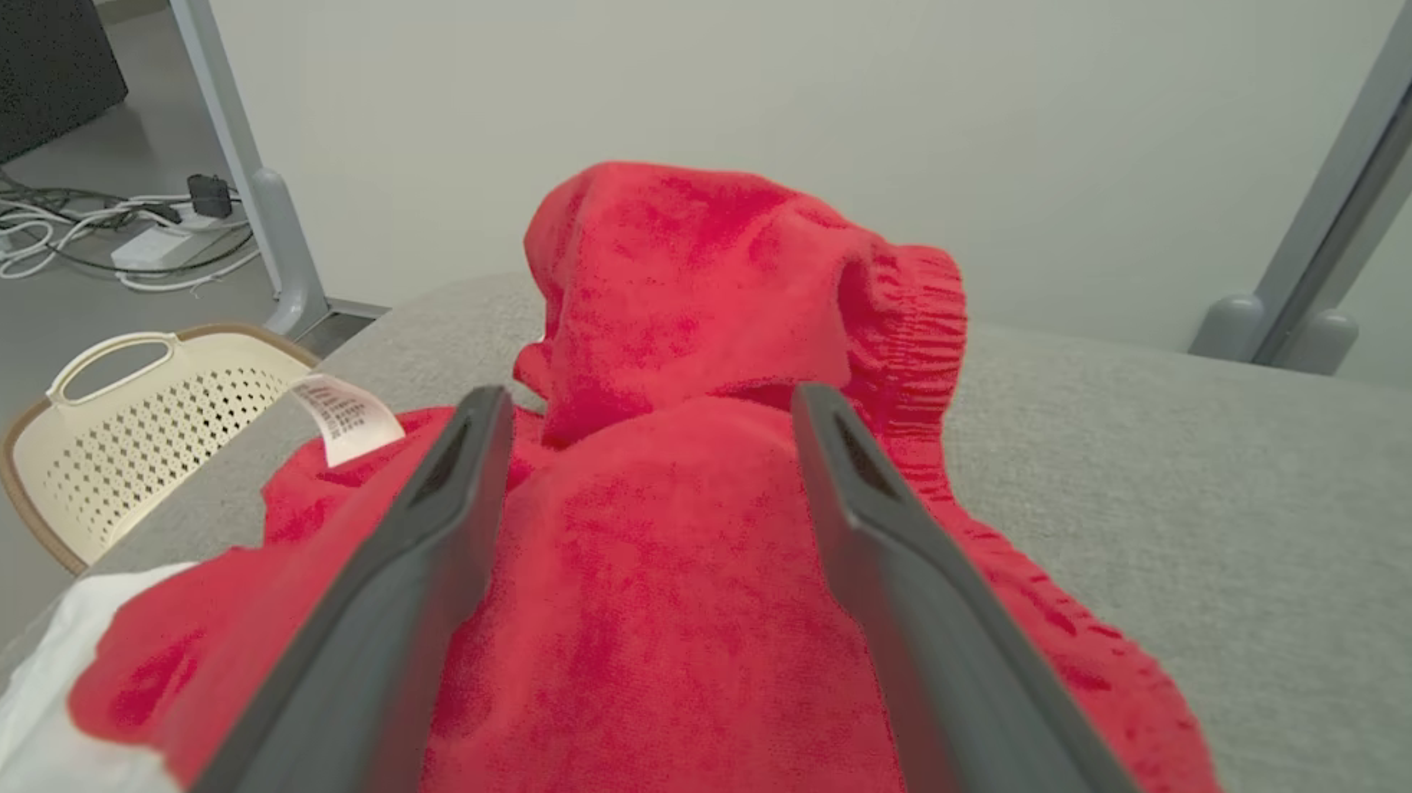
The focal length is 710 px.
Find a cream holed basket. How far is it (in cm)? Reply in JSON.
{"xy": [166, 423], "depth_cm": 69.9}
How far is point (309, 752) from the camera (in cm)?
5.6
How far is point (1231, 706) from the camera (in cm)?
16.0
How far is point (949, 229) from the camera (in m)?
0.61
